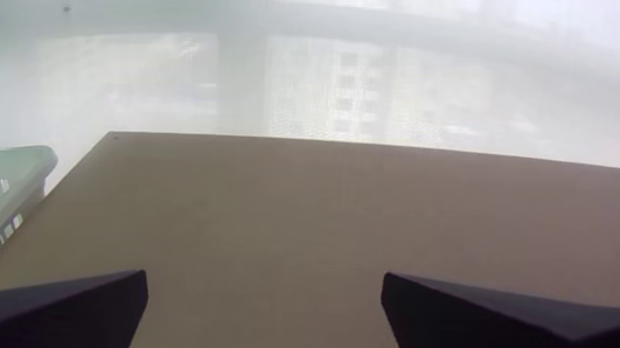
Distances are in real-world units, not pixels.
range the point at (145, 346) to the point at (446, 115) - 63 cm
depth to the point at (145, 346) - 24 cm
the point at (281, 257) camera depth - 34 cm
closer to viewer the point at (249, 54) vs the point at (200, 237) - The point at (200, 237)
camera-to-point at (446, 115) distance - 71 cm
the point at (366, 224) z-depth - 40 cm
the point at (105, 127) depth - 69 cm
